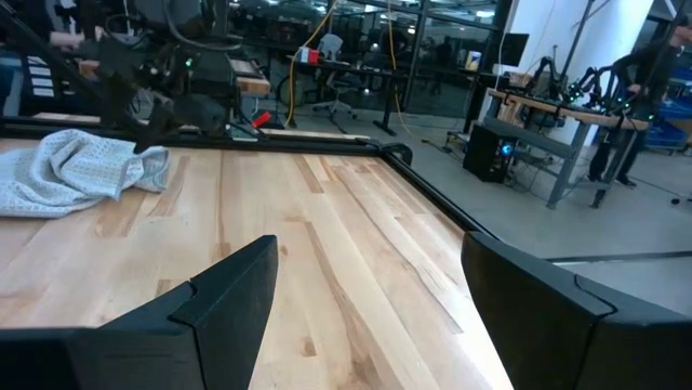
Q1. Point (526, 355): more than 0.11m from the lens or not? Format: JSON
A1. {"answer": false}

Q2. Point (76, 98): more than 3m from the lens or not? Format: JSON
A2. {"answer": false}

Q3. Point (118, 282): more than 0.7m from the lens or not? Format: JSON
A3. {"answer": false}

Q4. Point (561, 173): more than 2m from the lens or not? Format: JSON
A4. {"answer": true}

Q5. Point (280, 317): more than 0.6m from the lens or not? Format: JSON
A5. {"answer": false}

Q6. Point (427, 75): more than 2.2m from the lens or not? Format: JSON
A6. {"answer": true}

